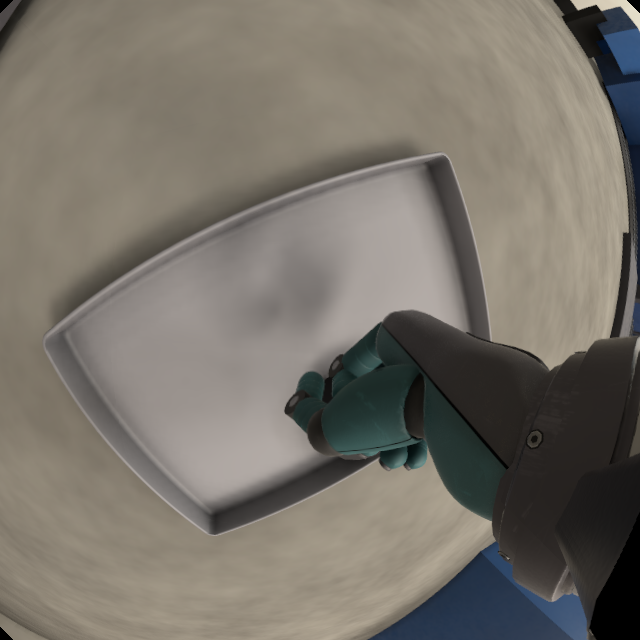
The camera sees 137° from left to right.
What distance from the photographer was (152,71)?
4.78 inches

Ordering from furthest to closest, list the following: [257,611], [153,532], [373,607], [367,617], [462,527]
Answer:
[367,617], [373,607], [462,527], [257,611], [153,532]

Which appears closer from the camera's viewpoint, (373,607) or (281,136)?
(281,136)

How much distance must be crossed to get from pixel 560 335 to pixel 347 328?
50.2cm

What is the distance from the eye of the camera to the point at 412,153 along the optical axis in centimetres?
21.1

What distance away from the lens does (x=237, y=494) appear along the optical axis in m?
0.22

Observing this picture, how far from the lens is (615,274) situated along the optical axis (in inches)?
22.49

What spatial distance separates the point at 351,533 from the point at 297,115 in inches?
19.75

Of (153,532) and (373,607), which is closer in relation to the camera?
(153,532)

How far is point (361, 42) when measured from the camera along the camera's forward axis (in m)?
0.17

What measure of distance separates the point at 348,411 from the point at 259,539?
31.1cm

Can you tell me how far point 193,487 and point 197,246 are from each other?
224 mm

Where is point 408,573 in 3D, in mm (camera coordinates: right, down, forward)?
(231, 661, 445)

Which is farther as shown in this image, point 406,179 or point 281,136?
point 406,179

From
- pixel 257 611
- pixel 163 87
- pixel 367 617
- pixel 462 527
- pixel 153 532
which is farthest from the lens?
pixel 367 617

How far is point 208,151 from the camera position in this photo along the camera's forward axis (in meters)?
0.16

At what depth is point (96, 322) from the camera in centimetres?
15.5

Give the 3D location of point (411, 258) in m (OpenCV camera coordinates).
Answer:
(0.083, -0.056, 0.228)

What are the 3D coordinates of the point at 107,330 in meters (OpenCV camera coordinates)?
(-0.162, 0.008, 0.159)

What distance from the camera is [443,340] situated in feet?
0.27

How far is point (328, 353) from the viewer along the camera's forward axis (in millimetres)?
221

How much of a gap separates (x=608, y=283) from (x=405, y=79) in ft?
3.20

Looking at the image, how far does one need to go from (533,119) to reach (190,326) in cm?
59.5
